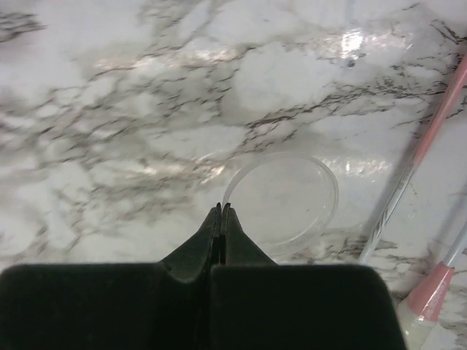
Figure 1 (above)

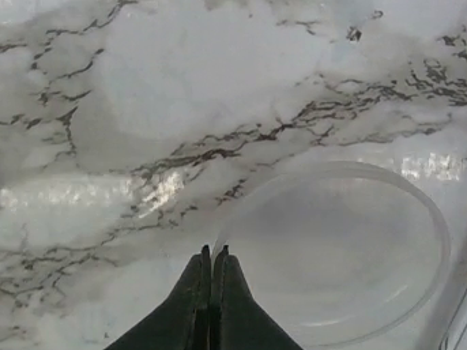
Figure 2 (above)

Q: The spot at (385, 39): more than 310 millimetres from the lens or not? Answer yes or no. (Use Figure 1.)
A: no
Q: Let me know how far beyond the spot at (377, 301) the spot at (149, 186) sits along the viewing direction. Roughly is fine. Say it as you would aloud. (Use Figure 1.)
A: two hundred five millimetres
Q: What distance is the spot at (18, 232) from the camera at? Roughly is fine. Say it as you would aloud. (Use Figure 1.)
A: two hundred seventy-nine millimetres
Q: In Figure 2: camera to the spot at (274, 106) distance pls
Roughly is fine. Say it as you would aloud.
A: one hundred sixty millimetres
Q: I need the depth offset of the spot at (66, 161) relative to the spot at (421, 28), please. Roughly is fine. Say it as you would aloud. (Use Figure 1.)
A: seventy-four millimetres
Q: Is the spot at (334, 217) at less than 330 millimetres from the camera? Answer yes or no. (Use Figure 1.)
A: yes
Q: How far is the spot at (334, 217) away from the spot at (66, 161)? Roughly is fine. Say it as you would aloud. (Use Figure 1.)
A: two hundred twenty-three millimetres
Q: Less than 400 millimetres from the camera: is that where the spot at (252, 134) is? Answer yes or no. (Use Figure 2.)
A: yes
